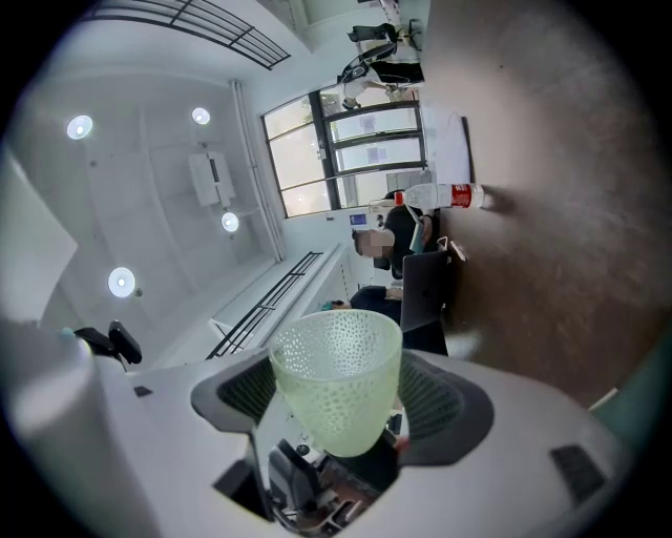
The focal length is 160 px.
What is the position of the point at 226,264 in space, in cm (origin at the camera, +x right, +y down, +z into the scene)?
(-347.3, -25.5, 434.8)

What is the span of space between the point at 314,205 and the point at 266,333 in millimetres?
4015

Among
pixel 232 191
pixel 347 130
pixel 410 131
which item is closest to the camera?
pixel 410 131

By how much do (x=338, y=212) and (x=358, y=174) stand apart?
118.5 centimetres

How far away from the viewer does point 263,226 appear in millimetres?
5061

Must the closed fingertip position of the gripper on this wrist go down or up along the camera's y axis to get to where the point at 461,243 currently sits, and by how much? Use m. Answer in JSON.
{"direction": "up", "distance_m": 0.151}

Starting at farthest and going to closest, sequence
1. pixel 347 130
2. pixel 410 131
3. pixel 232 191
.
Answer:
1. pixel 232 191
2. pixel 347 130
3. pixel 410 131

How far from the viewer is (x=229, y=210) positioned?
13.060 feet

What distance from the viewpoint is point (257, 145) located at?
3.846 m

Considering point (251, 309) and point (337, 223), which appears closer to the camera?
point (251, 309)

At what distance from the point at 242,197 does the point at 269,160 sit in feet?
4.948

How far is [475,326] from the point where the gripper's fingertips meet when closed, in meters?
0.466

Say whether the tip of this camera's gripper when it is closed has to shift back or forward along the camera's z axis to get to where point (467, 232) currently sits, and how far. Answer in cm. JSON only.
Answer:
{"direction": "forward", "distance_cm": 29.0}

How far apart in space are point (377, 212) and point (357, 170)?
55.25 inches

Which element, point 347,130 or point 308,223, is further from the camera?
point 308,223

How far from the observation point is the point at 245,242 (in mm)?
4986

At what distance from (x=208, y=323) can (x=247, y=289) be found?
1.379 m

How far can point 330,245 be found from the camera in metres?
4.912

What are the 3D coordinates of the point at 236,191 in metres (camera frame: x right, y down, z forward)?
(-3.296, -2.633, 4.340)

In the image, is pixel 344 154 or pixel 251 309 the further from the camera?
pixel 344 154

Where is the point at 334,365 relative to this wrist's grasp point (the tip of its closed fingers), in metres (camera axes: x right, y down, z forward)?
(0.004, 0.015, 0.000)

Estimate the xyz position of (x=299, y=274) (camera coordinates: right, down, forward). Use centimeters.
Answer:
(-99.1, 6.2, 405.5)

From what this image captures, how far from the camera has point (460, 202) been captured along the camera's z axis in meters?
0.305

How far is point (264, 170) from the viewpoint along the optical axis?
13.955 ft

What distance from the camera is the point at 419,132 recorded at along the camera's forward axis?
2.849 m

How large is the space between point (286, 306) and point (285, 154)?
460.4 centimetres

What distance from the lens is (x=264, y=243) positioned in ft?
17.740
